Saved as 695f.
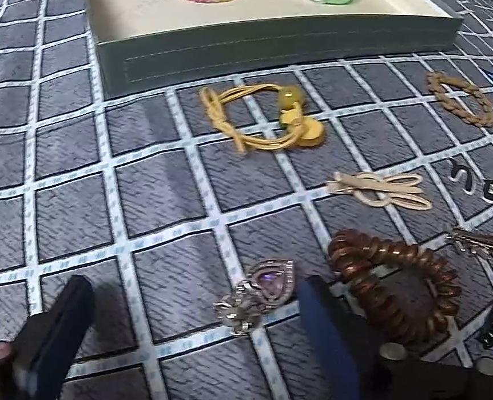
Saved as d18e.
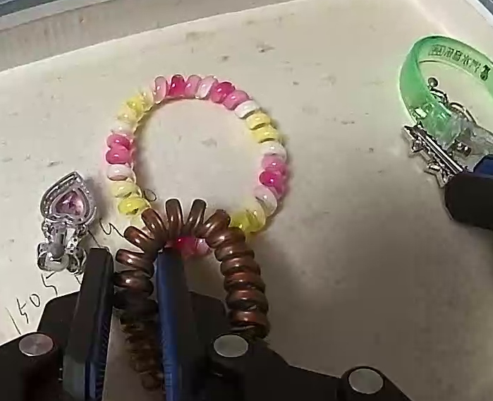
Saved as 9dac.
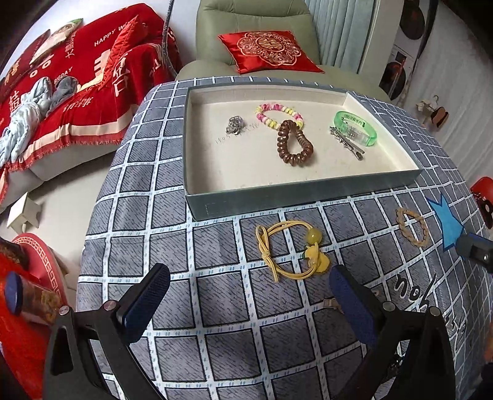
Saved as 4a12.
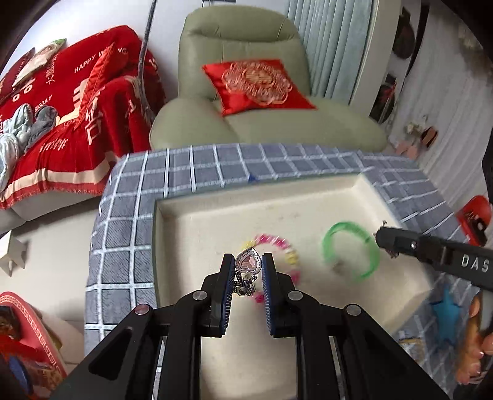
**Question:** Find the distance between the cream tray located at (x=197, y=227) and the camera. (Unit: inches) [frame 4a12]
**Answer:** It's about 8.0 inches away.

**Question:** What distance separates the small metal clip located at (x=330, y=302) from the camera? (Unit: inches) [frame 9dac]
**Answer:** Around 4.8 inches.

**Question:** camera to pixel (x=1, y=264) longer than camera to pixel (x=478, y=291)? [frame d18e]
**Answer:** no

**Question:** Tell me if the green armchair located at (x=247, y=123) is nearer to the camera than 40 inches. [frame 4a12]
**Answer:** yes

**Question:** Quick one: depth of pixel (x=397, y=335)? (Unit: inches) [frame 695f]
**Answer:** Around 4.5 inches.

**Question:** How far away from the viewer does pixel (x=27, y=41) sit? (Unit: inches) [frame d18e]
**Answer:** 6.0 inches or so.

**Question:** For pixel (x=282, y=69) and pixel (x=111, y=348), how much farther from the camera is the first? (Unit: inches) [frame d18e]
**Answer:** Around 2.6 inches, I think.

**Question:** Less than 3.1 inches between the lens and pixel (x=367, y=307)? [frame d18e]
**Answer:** no

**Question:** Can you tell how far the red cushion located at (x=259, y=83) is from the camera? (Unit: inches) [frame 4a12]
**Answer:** I'd say 26.0 inches.

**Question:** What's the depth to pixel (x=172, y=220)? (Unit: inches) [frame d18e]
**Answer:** Estimated at 5.1 inches.

